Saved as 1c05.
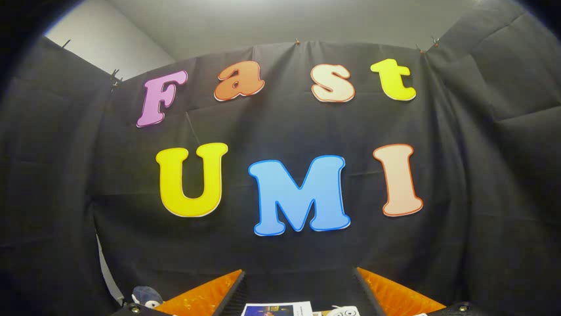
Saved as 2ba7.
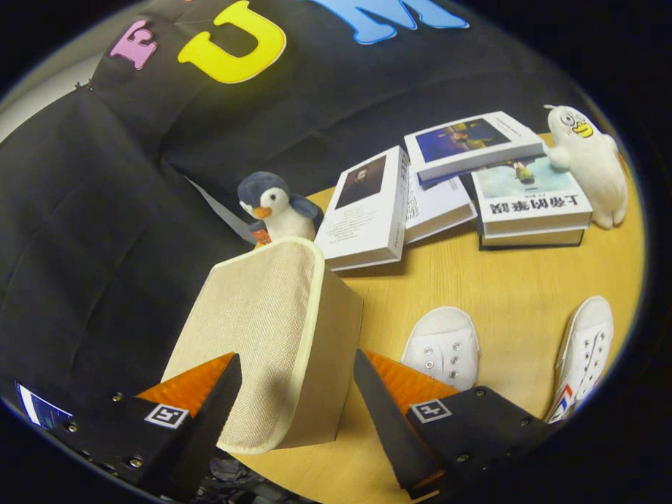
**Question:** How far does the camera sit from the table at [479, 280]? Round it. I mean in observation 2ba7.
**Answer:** 0.29 m.

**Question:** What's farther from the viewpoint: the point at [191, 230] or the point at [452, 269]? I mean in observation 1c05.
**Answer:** The point at [191, 230].

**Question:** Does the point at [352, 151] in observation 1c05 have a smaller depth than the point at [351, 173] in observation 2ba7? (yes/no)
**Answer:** No.

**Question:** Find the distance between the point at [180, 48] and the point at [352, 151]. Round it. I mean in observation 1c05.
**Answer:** 3.29 m.

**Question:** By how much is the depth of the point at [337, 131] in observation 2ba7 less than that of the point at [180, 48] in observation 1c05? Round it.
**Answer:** 2.09 m.

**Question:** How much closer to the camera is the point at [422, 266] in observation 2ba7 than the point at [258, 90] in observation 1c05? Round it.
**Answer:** 0.57 m.

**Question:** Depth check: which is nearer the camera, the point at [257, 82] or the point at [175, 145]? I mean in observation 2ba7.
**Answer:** The point at [257, 82].

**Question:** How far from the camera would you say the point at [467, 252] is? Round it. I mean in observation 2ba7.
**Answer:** 0.32 m.

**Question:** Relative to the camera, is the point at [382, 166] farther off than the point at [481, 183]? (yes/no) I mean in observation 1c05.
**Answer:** Yes.

